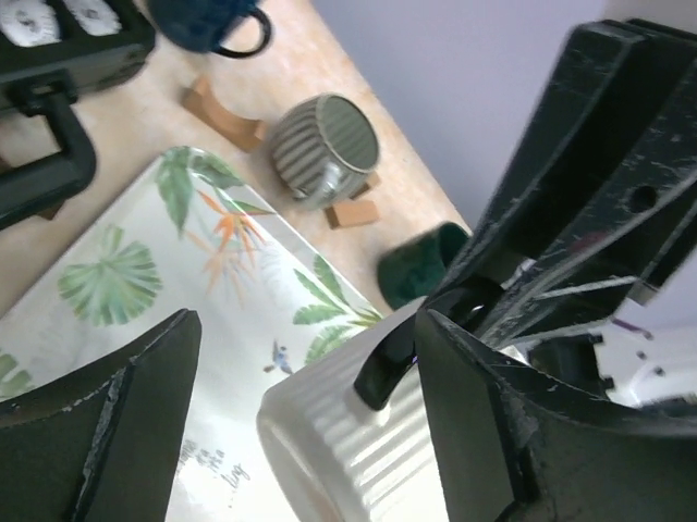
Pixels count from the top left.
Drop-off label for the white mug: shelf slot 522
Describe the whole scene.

A gripper's dark jaws are in the foreground, near a white ribbed mug with a dark handle over a tray or mat printed with tropical plants. Behind it on a beige surface are more cups and some small wooden pieces. Another dark robot part is at the upper left, and a plain pale wall is in the background.

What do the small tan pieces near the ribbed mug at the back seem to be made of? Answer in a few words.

They look like wood.

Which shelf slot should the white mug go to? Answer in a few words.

Shelf slot 522

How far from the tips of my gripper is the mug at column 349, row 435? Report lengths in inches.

1.8

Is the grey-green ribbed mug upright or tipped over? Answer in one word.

Tipped

